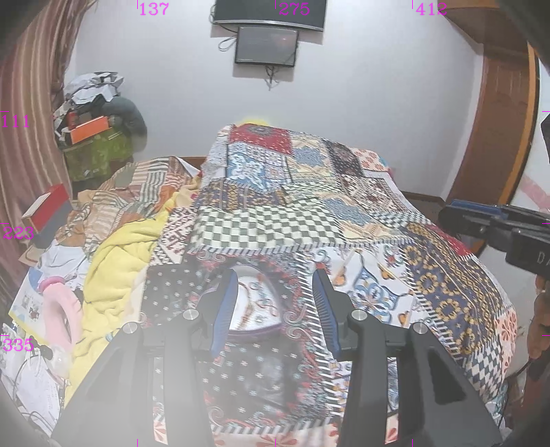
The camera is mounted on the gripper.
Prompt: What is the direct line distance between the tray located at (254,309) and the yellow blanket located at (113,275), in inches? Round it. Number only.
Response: 11

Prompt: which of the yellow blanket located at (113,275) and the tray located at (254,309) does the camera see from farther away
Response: yellow blanket

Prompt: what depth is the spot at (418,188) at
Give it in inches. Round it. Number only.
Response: 72

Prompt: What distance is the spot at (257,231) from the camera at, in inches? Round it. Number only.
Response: 14

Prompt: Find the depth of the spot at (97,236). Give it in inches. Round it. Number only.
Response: 19

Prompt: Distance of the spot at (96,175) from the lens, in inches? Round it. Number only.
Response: 41

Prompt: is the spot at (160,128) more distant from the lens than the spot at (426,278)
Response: yes

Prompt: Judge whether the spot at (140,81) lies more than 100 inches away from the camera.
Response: no

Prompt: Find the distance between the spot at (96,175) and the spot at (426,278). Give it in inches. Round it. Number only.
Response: 67

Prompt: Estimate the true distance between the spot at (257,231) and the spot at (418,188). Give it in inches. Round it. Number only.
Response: 85

